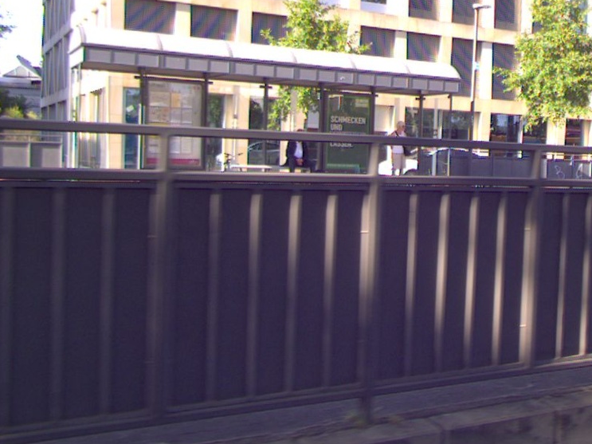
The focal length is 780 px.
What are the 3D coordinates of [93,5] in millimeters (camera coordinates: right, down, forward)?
(-9566, -10054, 39194)

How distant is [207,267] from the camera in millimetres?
2452

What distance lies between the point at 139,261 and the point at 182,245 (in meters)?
0.13

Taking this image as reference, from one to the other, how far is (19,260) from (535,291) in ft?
5.90

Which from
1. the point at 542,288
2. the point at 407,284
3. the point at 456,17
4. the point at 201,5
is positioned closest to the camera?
the point at 407,284

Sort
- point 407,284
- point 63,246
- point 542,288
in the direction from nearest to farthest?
1. point 63,246
2. point 407,284
3. point 542,288

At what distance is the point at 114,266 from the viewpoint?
2.38 m

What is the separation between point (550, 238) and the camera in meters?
2.98

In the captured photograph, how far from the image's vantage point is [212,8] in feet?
118

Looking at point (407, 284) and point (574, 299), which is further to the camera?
point (574, 299)

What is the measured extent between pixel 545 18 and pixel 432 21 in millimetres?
6656

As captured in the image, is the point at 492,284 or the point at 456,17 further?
the point at 456,17

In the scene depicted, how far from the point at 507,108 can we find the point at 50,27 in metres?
32.7

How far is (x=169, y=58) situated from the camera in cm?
1558

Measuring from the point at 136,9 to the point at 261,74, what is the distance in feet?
61.6

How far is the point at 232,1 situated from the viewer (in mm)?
36061

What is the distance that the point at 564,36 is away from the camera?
3383 cm

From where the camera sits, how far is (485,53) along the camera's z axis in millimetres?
41450

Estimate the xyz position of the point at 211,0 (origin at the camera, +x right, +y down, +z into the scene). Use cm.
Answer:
(-369, -954, 3567)

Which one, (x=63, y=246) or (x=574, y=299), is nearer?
(x=63, y=246)

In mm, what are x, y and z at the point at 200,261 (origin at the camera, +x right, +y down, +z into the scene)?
(-279, 111, 2455)

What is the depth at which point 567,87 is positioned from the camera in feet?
114

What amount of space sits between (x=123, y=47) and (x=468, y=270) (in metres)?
13.4
